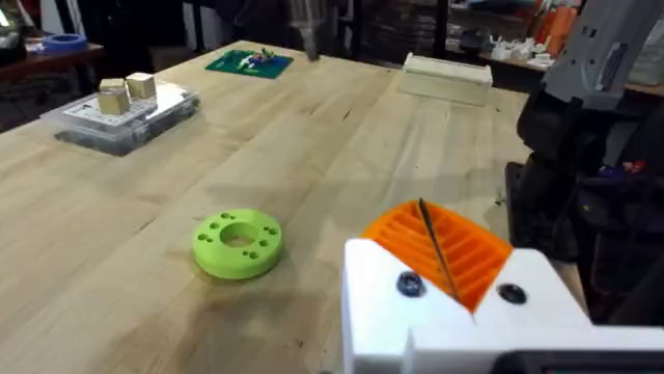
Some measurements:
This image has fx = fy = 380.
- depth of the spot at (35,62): 1.06 metres
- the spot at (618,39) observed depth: 0.35 metres
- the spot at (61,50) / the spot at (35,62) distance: 0.11 metres
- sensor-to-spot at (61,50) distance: 1.14 metres
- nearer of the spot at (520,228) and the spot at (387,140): the spot at (520,228)
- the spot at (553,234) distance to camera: 0.42 metres
